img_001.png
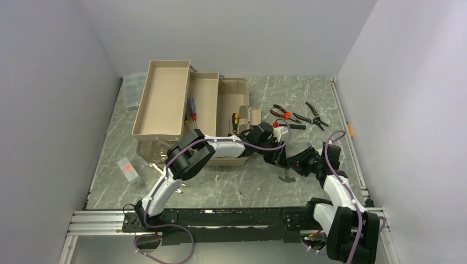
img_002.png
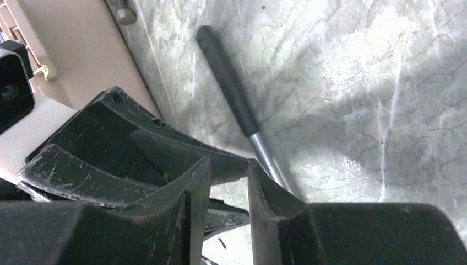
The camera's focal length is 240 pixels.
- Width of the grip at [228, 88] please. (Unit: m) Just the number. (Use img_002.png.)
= 0.014
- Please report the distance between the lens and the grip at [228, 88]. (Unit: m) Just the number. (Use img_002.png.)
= 0.171
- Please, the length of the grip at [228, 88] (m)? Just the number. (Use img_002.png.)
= 0.086
